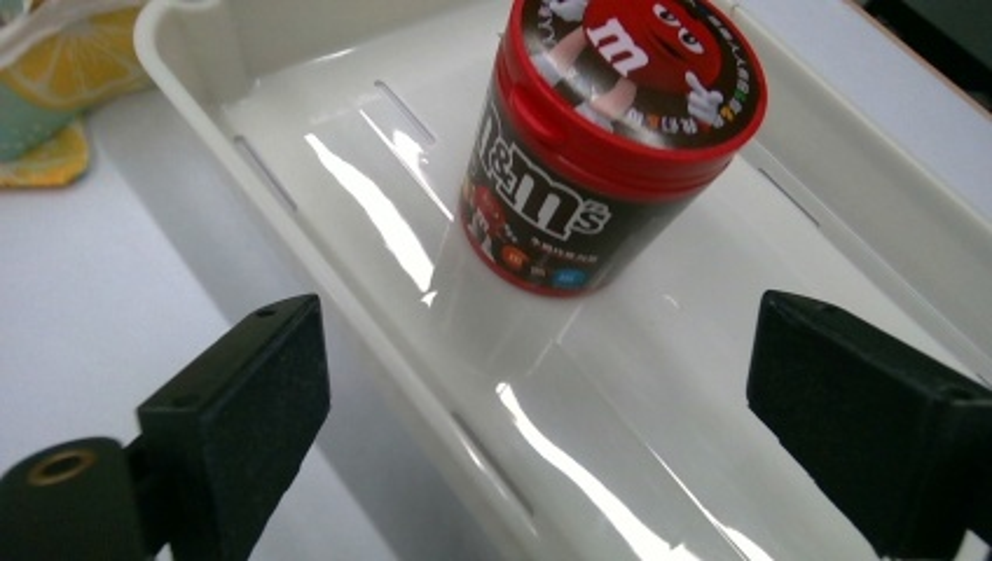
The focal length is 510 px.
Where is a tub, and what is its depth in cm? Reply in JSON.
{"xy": [609, 150], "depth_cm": 10.7}
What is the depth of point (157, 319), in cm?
14.0
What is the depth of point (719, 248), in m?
0.20
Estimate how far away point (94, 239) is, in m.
0.14
